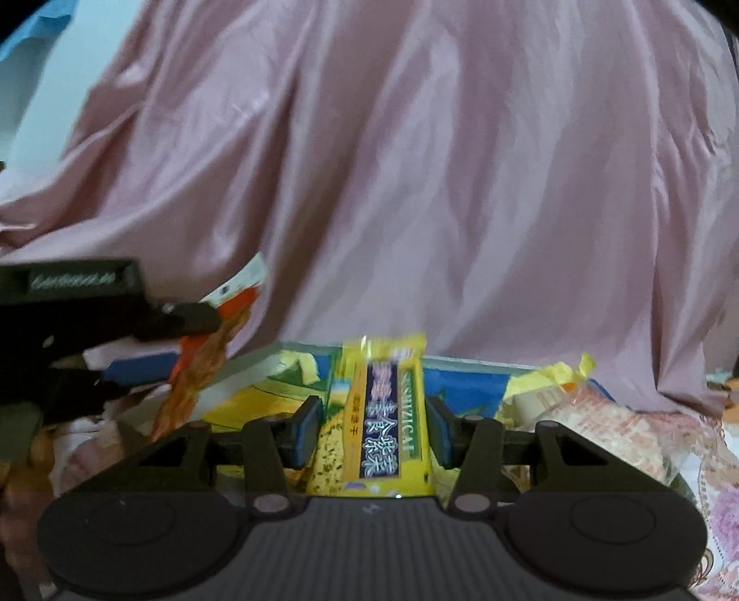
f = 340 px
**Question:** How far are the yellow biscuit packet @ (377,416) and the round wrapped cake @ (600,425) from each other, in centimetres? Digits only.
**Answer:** 9.9

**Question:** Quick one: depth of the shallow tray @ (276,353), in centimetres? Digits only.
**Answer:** 38.4

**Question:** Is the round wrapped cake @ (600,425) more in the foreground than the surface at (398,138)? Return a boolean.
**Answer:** true

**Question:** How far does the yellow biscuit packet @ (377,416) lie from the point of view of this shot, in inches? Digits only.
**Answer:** 4.9

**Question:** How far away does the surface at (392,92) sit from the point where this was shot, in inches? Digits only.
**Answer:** 15.1

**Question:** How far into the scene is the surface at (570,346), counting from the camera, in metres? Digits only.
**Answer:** 0.417

